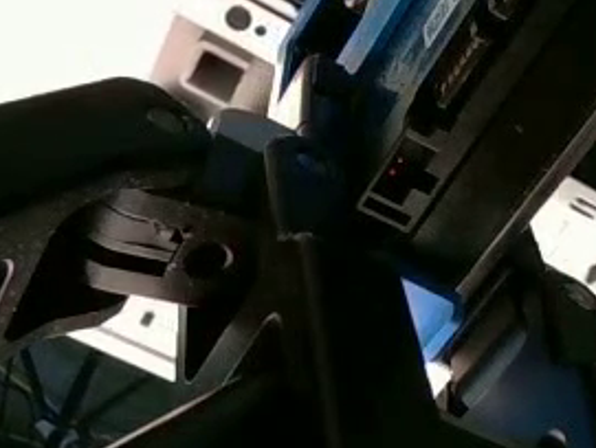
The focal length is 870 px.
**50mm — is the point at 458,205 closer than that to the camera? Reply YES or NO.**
NO

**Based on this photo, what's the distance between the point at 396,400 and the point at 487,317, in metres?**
Roughly 0.048m.

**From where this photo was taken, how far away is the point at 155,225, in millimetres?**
Somewhere near 108mm.

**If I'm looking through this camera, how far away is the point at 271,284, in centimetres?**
9.8cm.

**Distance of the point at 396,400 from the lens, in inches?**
It's 3.3in away.

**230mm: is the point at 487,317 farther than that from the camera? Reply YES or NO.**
NO

